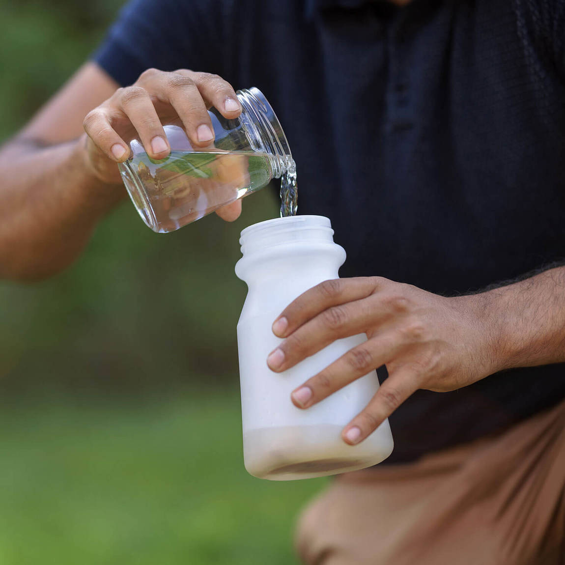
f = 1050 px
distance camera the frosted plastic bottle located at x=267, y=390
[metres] About 0.746 meters
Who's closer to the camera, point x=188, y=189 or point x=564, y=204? Point x=188, y=189
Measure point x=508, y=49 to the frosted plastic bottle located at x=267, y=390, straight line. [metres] About 0.458 meters
